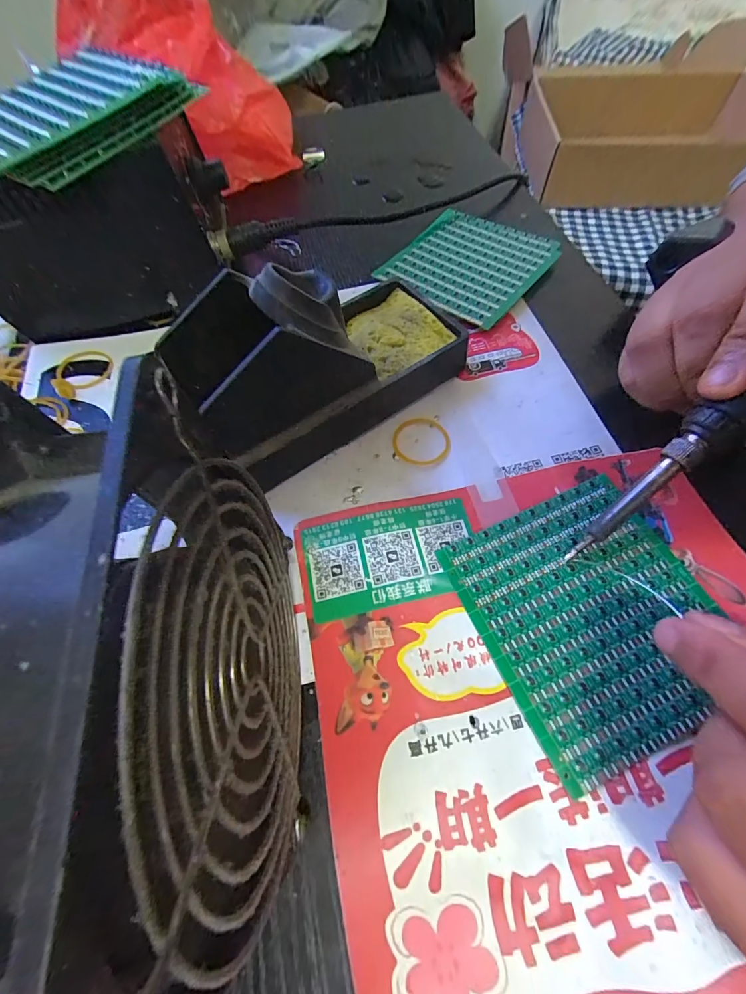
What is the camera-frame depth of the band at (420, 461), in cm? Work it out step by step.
Edge pixels: (391, 442), (451, 442)
Physical size across the view ≈ 3.3 cm
Apparent size = 451 - 391 = 60 px
Focal length ≈ 380 px
Depth = focal length · physical size / apparent size = 380 · 3.3 / 60 = 20.9 cm
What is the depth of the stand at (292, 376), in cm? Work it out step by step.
Edge pixels: (209, 451), (434, 312)
Physical size across the view ≈ 13.3 cm
Apparent size = √((434 - 209)² + (451 - 312)²) = 264 px
Depth = focal length · physical size / apparent size = 380 · 13.3 / 264 = 19.1 cm
